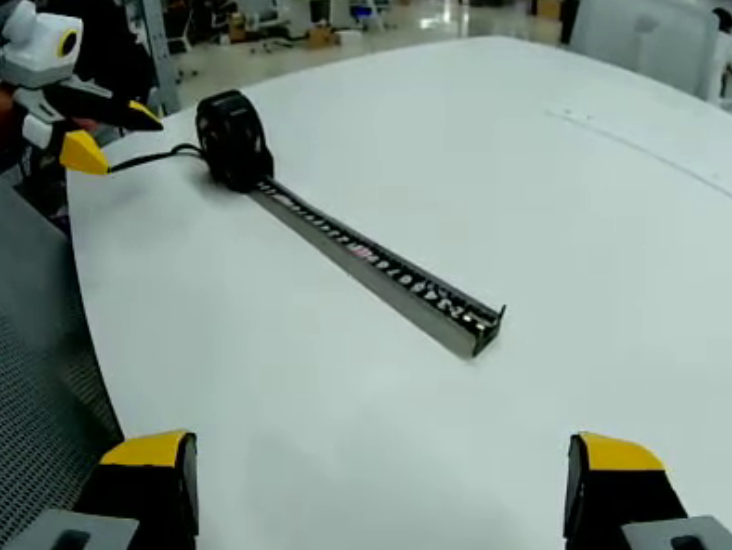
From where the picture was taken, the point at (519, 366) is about 186 millimetres away.
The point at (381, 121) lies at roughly 415 millimetres from the camera.
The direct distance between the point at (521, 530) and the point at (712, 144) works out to 561 millimetres.
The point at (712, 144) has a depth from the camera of 368 millimetres.
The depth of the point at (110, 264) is 268 millimetres.
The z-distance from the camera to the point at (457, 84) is 508 millimetres.
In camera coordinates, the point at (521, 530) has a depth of 128 millimetres.
